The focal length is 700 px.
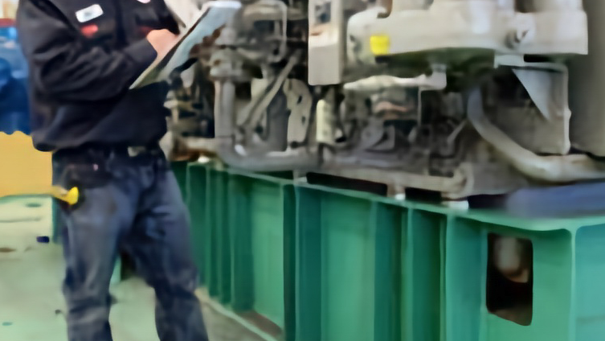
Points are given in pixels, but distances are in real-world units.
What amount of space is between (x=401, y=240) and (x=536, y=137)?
16.4 inches

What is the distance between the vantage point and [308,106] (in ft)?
6.46

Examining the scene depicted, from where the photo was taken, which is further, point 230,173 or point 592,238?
point 230,173

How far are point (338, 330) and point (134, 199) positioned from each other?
88 centimetres

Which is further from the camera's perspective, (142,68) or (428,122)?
(428,122)

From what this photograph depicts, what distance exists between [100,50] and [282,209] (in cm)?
102

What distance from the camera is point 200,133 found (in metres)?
1.78

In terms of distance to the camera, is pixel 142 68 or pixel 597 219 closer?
pixel 142 68

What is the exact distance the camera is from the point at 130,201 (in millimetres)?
1243

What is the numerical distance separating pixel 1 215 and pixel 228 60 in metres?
1.84

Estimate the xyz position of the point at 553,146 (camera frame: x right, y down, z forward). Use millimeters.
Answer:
(516, -49, 1426)

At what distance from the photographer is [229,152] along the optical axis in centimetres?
179

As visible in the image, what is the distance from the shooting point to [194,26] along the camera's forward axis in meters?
1.04

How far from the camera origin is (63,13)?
3.57ft

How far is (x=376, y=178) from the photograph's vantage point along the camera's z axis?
1.71 m

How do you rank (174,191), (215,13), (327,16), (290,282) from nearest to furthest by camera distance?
(215,13) → (174,191) → (327,16) → (290,282)

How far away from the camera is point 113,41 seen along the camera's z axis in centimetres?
110

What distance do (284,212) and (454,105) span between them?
2.18 feet

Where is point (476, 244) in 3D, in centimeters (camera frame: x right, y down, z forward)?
(36, 16, 147)

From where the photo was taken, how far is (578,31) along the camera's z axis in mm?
1273

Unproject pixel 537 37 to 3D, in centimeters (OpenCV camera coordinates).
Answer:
(44, -25, 127)

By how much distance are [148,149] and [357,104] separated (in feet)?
2.43

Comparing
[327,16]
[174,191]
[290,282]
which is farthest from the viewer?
[290,282]
